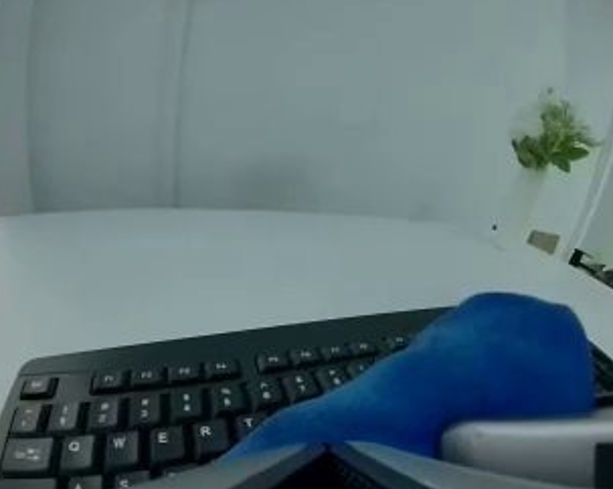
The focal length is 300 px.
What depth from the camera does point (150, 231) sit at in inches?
14.74

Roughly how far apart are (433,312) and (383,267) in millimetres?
134

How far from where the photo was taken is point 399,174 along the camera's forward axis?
2.556 ft

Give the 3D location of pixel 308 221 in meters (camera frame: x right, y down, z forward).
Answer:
(0.003, -0.039, 0.512)

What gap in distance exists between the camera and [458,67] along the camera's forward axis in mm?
717

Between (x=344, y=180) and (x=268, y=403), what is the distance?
2.139 ft

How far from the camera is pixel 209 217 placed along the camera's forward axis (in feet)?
1.510

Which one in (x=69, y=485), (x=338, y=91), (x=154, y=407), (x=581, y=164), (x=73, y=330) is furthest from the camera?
(x=581, y=164)

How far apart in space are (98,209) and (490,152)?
1061 mm

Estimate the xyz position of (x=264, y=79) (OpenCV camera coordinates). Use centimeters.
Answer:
(-8.5, -33.1, 58.3)

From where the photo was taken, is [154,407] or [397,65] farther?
[397,65]

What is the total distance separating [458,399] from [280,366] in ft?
0.299

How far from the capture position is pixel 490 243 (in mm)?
585

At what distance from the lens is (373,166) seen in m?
0.743

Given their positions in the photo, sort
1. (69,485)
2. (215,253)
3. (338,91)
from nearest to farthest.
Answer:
1. (69,485)
2. (215,253)
3. (338,91)

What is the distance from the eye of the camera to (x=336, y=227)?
501 millimetres

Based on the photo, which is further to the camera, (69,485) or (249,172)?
(249,172)

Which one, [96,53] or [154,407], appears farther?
[96,53]

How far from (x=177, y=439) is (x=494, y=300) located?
0.140 m

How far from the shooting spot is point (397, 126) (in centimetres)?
72.5

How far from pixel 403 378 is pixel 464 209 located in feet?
3.118

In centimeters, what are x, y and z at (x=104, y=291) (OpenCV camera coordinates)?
(-17.4, 3.6, 23.3)

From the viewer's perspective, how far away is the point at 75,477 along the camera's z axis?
0.258 ft
